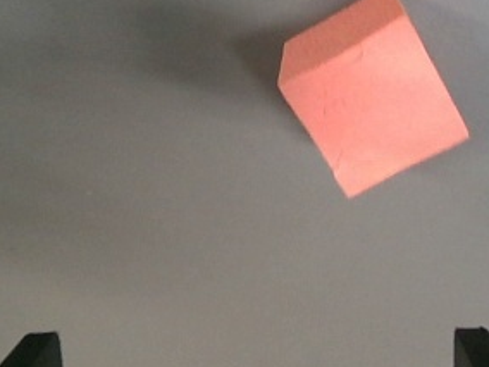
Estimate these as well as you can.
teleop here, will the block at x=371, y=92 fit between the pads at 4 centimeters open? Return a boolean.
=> false
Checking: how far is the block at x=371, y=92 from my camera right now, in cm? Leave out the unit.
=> 27.5
